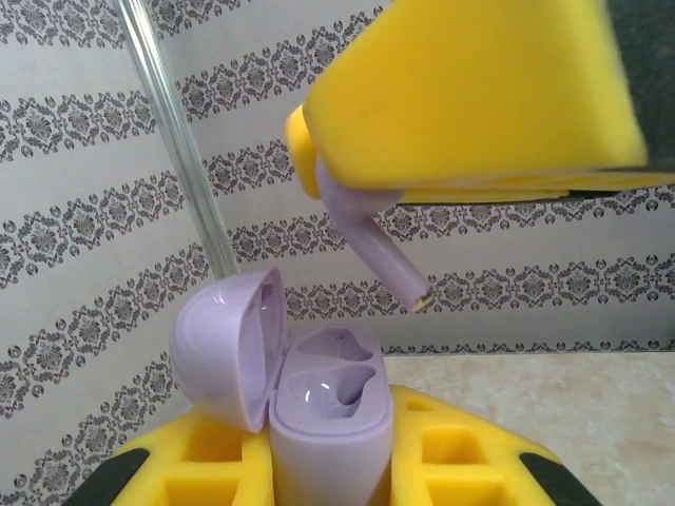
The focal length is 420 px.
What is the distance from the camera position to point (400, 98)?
2.08 inches

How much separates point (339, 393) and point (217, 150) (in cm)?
71.0

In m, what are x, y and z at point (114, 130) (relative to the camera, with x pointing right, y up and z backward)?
(-0.330, 0.193, -0.629)

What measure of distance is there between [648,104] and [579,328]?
0.684 metres

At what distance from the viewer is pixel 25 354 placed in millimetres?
487

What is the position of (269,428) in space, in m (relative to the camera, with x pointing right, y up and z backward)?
(-0.010, -0.028, -0.068)

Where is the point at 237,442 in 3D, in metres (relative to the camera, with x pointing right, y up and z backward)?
(-0.016, -0.031, -0.070)

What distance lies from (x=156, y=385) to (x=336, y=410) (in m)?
0.667

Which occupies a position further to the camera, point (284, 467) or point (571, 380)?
point (571, 380)

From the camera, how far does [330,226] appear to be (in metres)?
0.706

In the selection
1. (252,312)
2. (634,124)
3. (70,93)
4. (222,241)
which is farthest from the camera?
(222,241)

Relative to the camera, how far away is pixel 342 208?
0.215 feet

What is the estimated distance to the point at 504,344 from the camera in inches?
26.65

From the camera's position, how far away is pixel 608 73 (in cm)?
4.4

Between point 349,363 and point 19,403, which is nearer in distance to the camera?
point 349,363

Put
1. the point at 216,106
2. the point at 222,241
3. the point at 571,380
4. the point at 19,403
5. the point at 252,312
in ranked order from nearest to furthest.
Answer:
the point at 252,312
the point at 19,403
the point at 571,380
the point at 216,106
the point at 222,241

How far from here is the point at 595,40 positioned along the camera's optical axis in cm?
4.3

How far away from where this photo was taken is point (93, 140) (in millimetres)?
596

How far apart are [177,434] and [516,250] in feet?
2.050

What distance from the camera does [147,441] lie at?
6.5cm

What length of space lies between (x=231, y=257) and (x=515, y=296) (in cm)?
50.7

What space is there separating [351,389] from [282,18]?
0.647m

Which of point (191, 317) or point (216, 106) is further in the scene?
point (216, 106)
